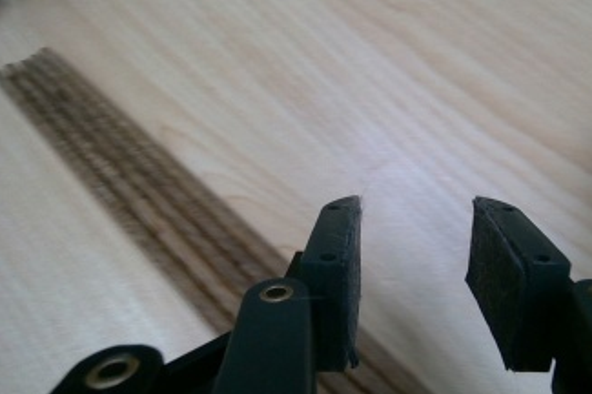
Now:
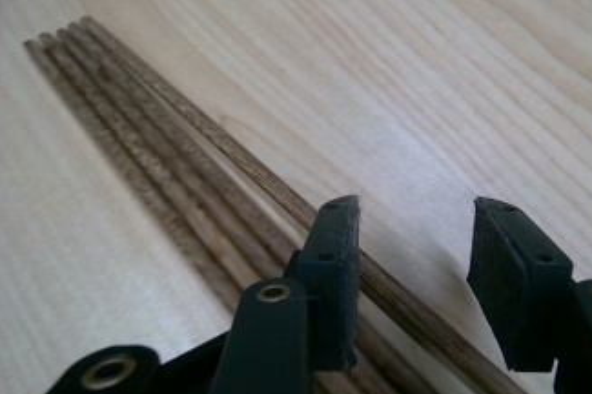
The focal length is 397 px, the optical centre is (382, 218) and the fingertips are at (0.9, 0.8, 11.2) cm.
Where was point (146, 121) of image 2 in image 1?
[97, 132]
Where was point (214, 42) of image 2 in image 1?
[156, 67]
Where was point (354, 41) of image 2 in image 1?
[272, 62]
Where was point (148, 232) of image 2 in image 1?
[102, 218]
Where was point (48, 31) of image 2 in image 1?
[13, 62]
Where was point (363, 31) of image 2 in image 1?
[281, 55]
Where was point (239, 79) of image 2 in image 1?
[177, 96]
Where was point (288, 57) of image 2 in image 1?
[218, 77]
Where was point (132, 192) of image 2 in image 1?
[86, 188]
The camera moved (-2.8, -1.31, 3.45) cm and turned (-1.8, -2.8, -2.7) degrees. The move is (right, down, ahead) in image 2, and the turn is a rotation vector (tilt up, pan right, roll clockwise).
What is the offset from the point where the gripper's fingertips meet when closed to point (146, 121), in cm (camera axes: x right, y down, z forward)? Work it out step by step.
Match in image 1: (97, 132)
Lens distortion: small
With the camera's turn undone = (97, 132) rotated by (1.8, 2.8, 2.7) degrees = (128, 109)
Shift in x = 128 − 146 = -18 px
Pixels from centre = 128 − 382 = -254 px
Depth = (focal length × move right − pixels from centre × move ahead) / shift = (397 × (-2.8) − (-254) × 3.45) / (-18) = (-1111.6 − (-876.3)) / (-18) = -235.3 / (-18) = 13.1 cm
Right of the camera = (x − centre x) × depth / focal length = (146 − 382) × 13.1 / 397 = -7.8 cm
Down from the camera = (y − centre y) × depth / focal length = (121 − 218) × 13.1 / 397 = -3.2 cm
From the fingertips = (right, down, depth) − fingertips = (-7.8, -3.2, 13.1) − (0.9, 0.8, 11.2) = (-8.7, -4.0, 1.9) cm
Between the fingers? no
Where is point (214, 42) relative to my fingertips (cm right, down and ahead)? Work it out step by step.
Match in image 1: (156, 67)
Lens distortion: small
With the camera's turn undone = (156, 67) rotated by (1.8, 2.8, 2.7) degrees = (186, 47)
Shift in x = 186 − 214 = -28 px
Pixels from centre = 186 − 382 = -196 px
Depth = (focal length × move right − pixels from centre × move ahead) / shift = (397 × (-2.8) − (-196) × 3.45) / (-28) = (-1111.6 − (-676.2)) / (-28) = -435.4 / (-28) = 15.5 cm
Right of the camera = (x − centre x) × depth / focal length = (214 − 382) × 15.5 / 397 = -6.6 cm
Down from the camera = (y − centre y) × depth / focal length = (42 − 218) × 15.5 / 397 = -6.9 cm
From the fingertips = (right, down, depth) − fingertips = (-6.6, -6.9, 15.5) − (0.9, 0.8, 11.2) = (-7.5, -7.7, 4.3) cm
Between the fingers? no
